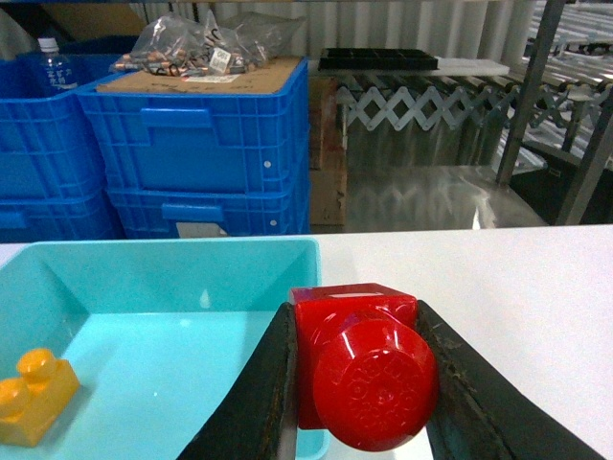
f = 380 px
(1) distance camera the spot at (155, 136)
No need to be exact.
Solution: 60 cm
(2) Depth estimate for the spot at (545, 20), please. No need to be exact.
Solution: 111 cm
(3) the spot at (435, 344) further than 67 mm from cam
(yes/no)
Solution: Yes
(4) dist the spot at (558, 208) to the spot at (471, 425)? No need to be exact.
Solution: 129 cm
